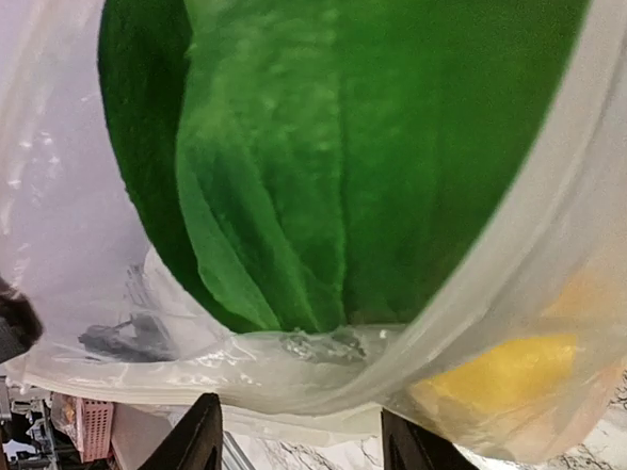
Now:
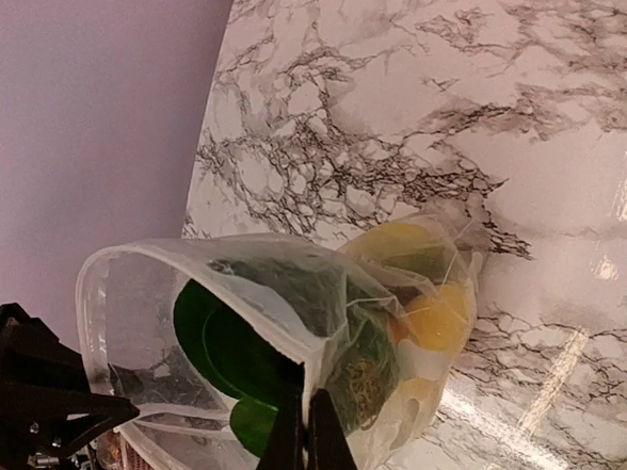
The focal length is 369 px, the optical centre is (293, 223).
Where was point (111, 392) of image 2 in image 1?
moved
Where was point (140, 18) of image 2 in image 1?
out of view
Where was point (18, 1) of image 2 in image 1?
out of view
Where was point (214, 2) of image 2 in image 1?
out of view
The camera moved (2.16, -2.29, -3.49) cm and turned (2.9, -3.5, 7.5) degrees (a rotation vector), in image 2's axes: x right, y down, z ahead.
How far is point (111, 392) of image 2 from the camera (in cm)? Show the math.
Match in image 1: it moved, so can't triangulate
Depth by eye ≈ 17.3 cm
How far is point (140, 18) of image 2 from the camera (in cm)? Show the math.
Match in image 1: out of view, so can't triangulate
Depth by eye ≈ 55.0 cm
